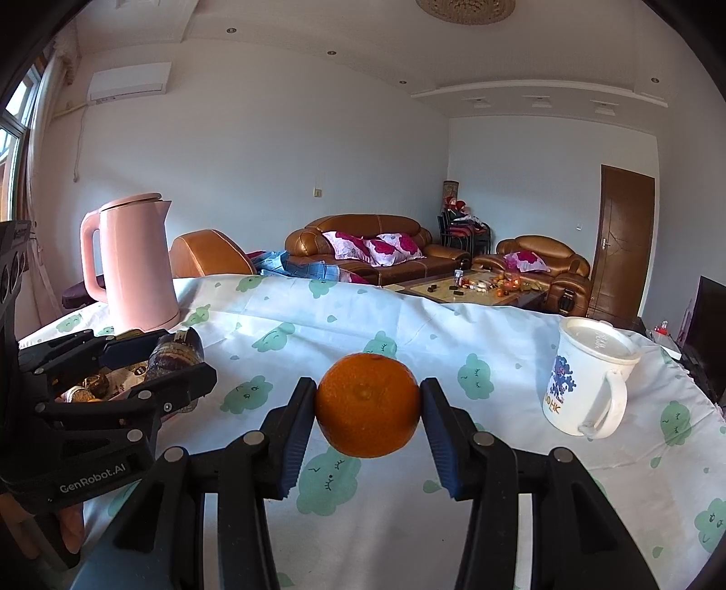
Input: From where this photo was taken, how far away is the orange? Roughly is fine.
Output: approx. 10 cm
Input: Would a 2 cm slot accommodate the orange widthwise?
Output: no
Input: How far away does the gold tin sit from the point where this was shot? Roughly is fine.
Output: approx. 26 cm
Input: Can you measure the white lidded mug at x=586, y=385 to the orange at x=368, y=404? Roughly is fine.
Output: approx. 21 cm
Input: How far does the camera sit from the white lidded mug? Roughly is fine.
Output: approx. 18 cm
